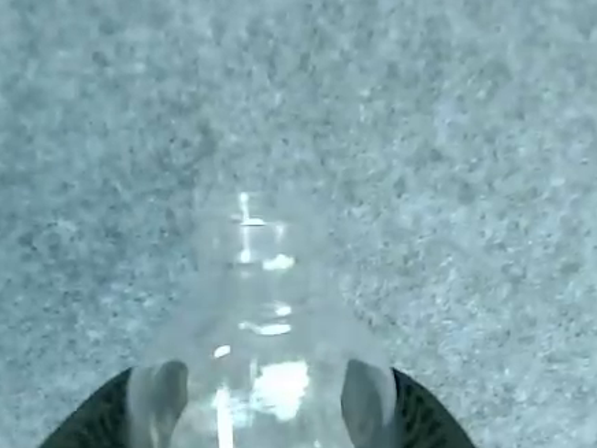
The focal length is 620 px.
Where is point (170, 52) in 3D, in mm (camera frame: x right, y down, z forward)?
(-30, -40, 146)

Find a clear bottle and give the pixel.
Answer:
(255, 340)

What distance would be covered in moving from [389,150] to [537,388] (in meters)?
0.08

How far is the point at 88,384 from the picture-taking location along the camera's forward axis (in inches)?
5.95

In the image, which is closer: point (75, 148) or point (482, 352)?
point (75, 148)

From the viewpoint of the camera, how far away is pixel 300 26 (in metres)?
0.15

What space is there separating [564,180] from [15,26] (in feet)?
0.47

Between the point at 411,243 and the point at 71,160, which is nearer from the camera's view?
the point at 71,160

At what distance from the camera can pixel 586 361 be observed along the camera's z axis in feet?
0.59

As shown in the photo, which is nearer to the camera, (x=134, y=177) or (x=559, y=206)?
(x=134, y=177)

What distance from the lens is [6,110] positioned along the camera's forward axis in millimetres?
140

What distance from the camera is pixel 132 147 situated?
147mm

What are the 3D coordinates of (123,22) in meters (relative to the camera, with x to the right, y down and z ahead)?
(-0.040, -0.046, 0.144)

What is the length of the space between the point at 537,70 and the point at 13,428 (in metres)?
0.16

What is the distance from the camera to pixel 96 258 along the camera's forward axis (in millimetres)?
148

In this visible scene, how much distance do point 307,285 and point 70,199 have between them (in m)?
0.06

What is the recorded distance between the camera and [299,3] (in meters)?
0.15

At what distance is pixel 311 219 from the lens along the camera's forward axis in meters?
0.16
